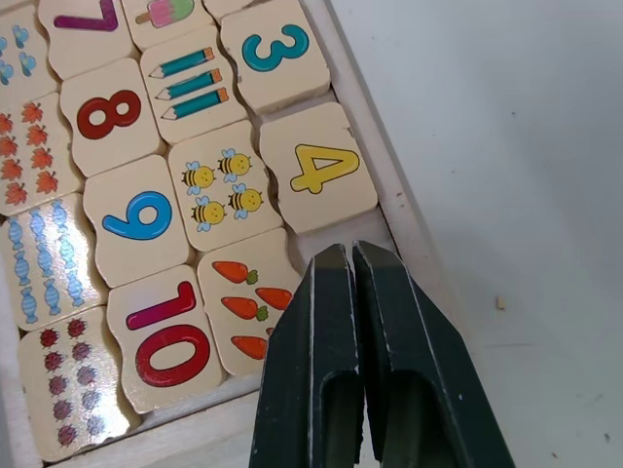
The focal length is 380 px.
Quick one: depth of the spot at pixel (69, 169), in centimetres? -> 11.8 cm.
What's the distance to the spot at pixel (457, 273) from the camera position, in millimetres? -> 107 mm.
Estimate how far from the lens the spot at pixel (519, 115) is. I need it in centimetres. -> 11.5 cm.
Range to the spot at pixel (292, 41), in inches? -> 4.7 in.
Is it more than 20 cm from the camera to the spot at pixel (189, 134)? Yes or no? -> No.
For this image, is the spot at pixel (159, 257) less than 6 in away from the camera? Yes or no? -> Yes.
